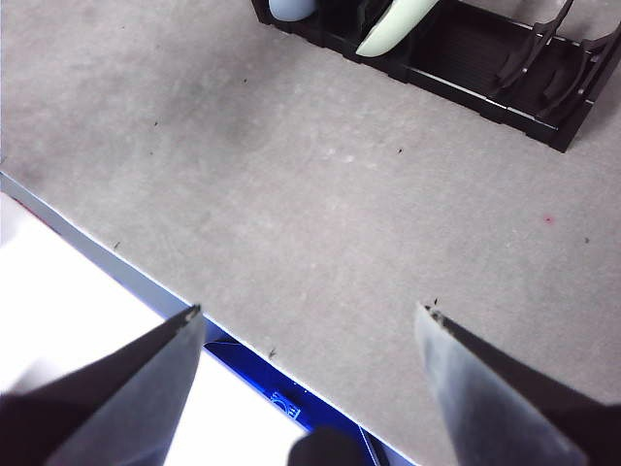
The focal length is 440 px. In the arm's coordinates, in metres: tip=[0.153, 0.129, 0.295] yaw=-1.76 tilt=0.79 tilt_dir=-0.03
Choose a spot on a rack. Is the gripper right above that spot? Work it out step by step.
Rack: pixel (486, 58)
Spot straight below the gripper: (366, 385)
Gap right in the picture ~ 0.144 m
Gap up in the picture ~ 0.337 m
Picture right, in the arm's axes = (cos(yaw), sin(yaw)) = (cos(-1.76), sin(-1.76)) = (-0.188, -0.982)
Picture up, in the arm's axes = (-sin(yaw), cos(yaw)) = (0.982, -0.188)
Move = gap right * picture right + gap up * picture up = 0.144 * (-0.188, -0.982) + 0.337 * (0.982, -0.188) = (0.304, -0.205) m
Target = tip + move = (0.153, 0.129) + (0.304, -0.205) = (0.457, -0.076) m
Length of the move = sqrt(0.304**2 + (-0.205)**2) = 0.367 m
Lined up (within 0.02 m)? 0.367 >= 0.02, so no
